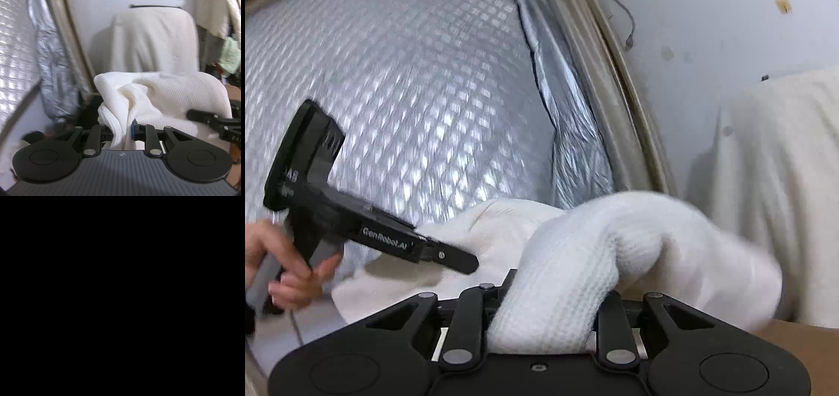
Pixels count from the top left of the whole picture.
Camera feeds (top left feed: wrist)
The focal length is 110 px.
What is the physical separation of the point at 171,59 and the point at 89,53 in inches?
35.62

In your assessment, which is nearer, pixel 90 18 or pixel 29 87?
pixel 29 87

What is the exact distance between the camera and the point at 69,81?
37.64 inches

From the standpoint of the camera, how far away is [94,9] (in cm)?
90.5

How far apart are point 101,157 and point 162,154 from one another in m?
0.04

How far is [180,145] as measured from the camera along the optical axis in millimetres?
66

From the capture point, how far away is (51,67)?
2.561 ft

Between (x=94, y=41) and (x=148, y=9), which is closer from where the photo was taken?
(x=148, y=9)

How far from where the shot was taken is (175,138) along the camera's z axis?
3.03 inches

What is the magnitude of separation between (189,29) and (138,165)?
1058 millimetres

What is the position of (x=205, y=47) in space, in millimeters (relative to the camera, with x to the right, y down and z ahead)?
(869, -510, 840)

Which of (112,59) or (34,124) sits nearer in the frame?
(34,124)

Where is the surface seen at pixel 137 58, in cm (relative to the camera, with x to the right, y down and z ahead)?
(12.7, -31.9, 88.0)

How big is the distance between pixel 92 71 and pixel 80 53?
27.2cm

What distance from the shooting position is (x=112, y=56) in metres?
0.93

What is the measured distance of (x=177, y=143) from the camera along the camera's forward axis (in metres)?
0.07

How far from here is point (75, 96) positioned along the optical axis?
1000mm

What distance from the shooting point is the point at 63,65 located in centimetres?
87.0

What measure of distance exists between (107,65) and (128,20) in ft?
1.57

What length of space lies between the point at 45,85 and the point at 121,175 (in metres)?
0.93

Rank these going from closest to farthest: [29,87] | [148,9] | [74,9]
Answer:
[29,87], [148,9], [74,9]

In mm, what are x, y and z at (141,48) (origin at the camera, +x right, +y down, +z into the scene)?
(153, -380, 813)

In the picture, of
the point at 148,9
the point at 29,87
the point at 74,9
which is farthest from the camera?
the point at 74,9
